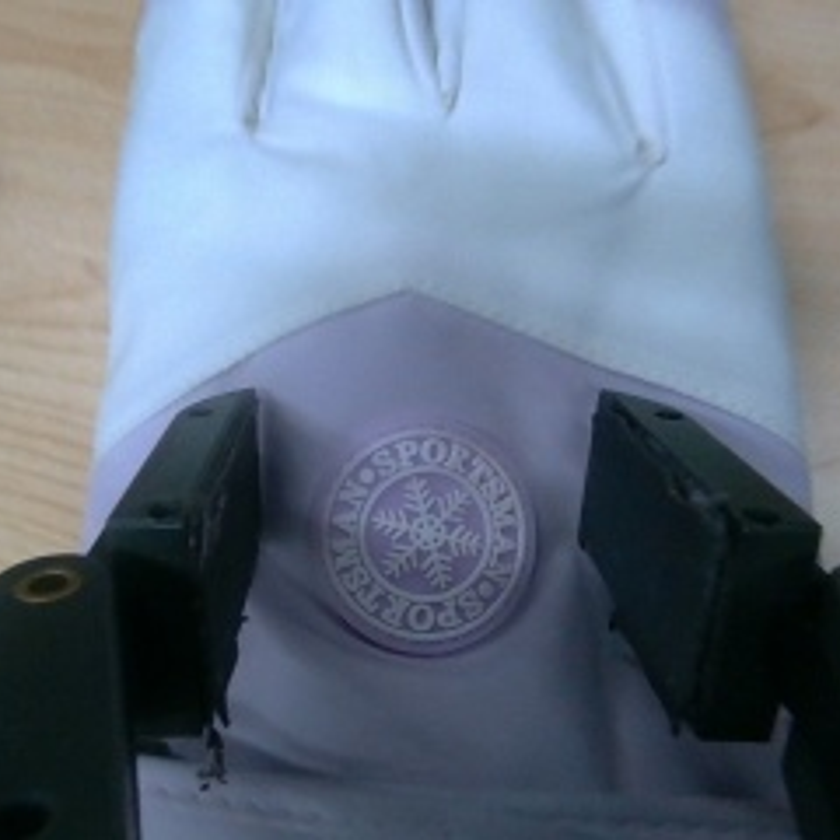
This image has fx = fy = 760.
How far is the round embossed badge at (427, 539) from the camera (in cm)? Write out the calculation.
Physical size ≈ 2.8 cm
Opposite edges: (427, 428), (427, 652)
Size in pixels = 652 - 428 = 224 px
Depth = focal length · physical size / size in pixels = 760 · 2.8 / 224 = 9.5 cm
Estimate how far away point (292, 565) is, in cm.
9.9
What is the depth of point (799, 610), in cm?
6.8
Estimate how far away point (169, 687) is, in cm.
7.0
